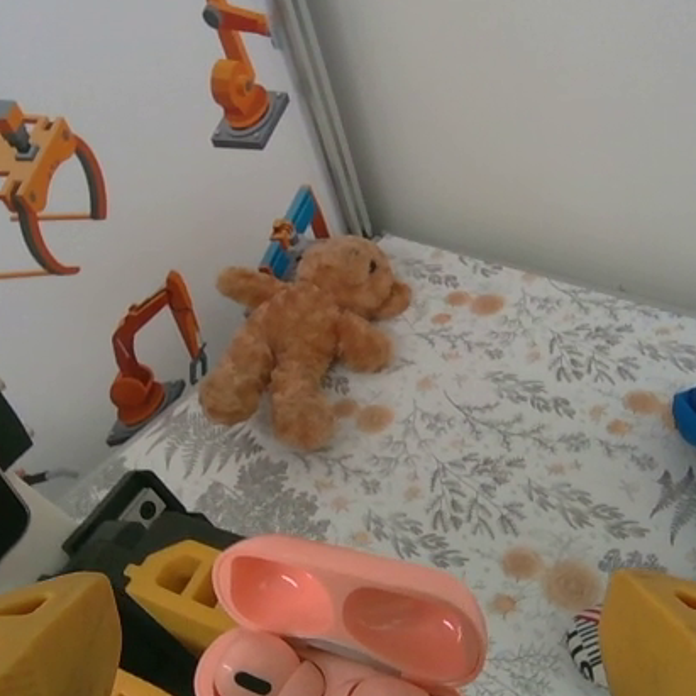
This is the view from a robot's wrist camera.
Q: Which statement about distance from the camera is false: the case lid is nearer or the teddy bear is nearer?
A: the teddy bear is nearer
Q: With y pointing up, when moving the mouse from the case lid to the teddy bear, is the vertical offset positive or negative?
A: positive
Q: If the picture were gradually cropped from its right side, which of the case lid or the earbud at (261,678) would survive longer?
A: the earbud
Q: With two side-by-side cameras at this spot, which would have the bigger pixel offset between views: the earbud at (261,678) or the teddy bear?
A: the earbud
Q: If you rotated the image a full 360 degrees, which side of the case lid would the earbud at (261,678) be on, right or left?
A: left
